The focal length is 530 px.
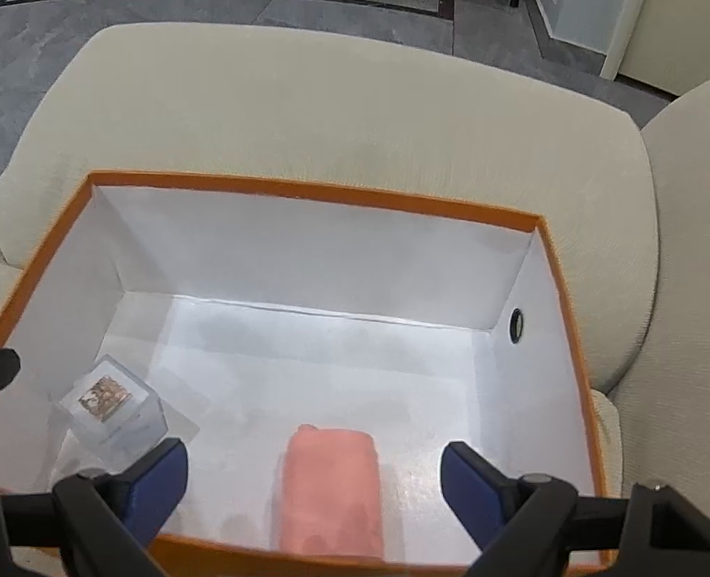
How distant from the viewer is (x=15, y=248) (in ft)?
1.315

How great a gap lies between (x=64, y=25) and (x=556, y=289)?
6.283ft

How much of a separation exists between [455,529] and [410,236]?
175 mm

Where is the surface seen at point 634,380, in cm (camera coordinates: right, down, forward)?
(22.0, 6.8, 37.0)

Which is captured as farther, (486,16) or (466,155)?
(486,16)

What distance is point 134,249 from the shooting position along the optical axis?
1.107ft

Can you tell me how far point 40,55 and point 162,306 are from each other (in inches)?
60.37

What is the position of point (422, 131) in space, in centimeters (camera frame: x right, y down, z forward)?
(5.4, -12.5, 40.8)

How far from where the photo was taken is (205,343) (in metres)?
0.347

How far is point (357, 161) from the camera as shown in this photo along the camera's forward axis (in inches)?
15.49

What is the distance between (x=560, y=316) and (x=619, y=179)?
220 mm

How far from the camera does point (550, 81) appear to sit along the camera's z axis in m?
1.470

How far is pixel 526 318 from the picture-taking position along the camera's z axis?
0.313 metres

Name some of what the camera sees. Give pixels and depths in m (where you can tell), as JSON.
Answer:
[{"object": "grey tiled floor", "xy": [152, 9], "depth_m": 1.579}, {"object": "cream sofa", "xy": [324, 102], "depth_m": 0.416}, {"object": "clear plastic cube", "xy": [112, 410]}, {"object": "box", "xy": [303, 188], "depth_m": 0.300}]

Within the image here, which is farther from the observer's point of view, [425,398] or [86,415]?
[425,398]

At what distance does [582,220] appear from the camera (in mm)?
391

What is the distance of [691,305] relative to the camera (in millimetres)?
332

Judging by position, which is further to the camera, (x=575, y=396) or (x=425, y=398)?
(x=425, y=398)
